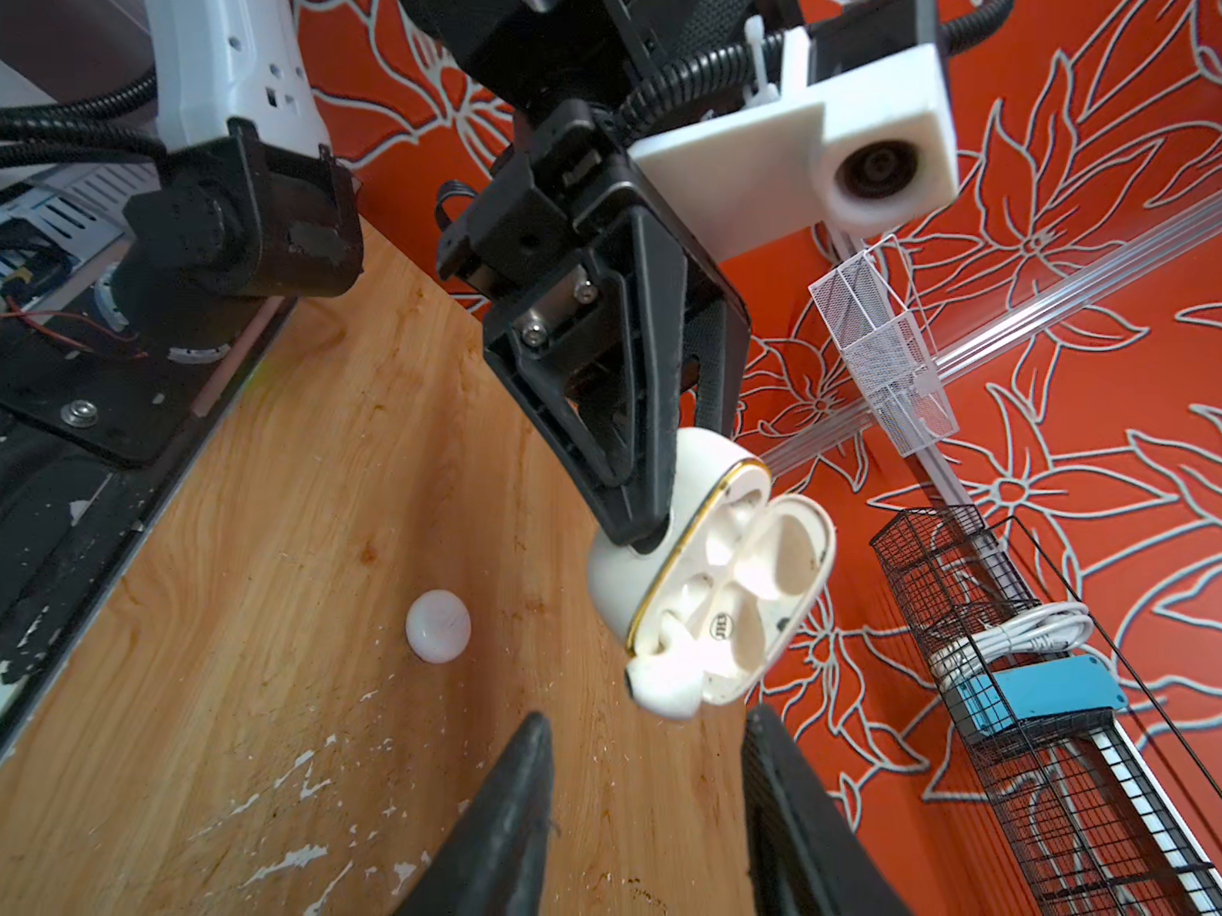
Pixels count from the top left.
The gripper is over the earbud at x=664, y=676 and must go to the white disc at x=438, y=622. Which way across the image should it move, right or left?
left
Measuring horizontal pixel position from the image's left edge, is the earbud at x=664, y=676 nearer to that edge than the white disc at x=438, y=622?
no
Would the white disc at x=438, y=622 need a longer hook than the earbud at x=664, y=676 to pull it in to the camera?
yes
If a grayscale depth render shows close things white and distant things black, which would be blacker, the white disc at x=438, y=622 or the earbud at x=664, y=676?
the white disc
